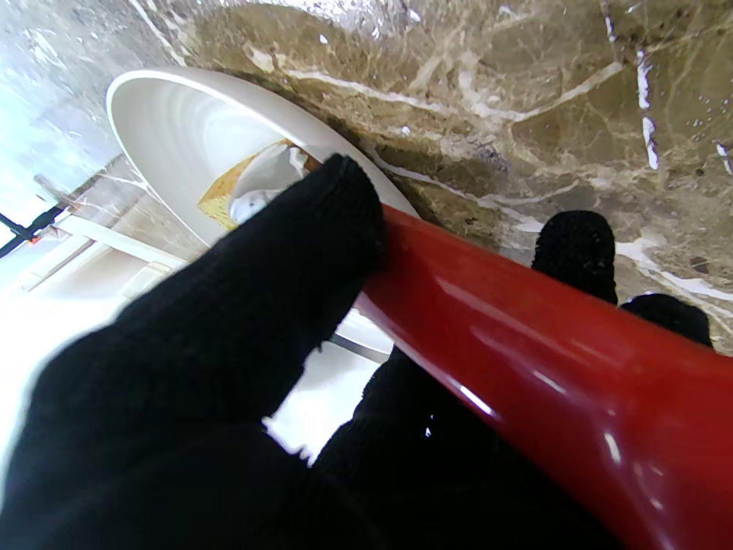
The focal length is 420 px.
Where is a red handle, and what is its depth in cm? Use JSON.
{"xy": [713, 451], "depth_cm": 6.3}
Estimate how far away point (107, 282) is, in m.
0.760
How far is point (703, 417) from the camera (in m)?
0.065
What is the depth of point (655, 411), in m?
0.067
